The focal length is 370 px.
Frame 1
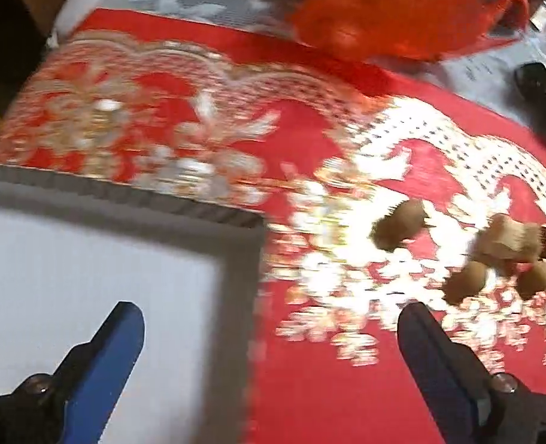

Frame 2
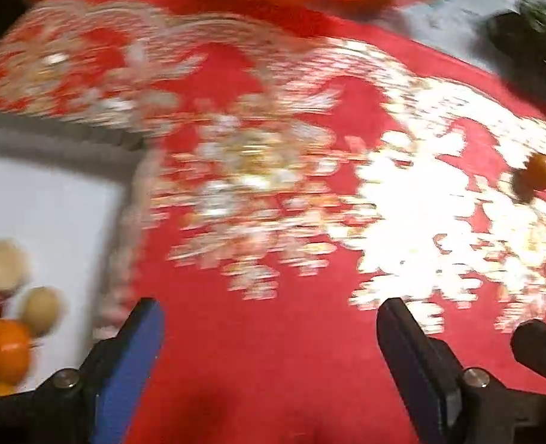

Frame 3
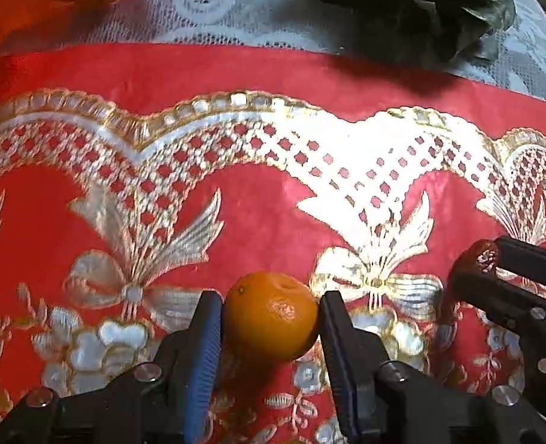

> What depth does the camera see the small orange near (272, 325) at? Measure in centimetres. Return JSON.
{"answer_cm": 10.7}
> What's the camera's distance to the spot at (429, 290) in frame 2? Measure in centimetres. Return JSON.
{"answer_cm": 21.2}
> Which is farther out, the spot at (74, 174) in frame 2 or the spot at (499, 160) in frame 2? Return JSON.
{"answer": "spot at (499, 160) in frame 2"}
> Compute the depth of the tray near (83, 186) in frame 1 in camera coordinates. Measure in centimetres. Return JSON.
{"answer_cm": 18.8}
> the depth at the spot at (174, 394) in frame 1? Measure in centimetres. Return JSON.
{"answer_cm": 17.8}
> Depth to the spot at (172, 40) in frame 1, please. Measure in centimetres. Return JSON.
{"answer_cm": 28.4}
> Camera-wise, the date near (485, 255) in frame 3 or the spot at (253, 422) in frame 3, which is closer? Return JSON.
{"answer": "spot at (253, 422) in frame 3"}
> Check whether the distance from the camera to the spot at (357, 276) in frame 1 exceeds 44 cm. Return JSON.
{"answer": false}
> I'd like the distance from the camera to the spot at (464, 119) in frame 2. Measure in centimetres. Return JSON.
{"answer_cm": 26.9}
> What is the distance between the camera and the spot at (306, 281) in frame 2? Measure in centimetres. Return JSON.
{"answer_cm": 20.7}
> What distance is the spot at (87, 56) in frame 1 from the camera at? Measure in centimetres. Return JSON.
{"answer_cm": 26.4}
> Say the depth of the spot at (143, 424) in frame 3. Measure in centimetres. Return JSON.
{"answer_cm": 6.4}
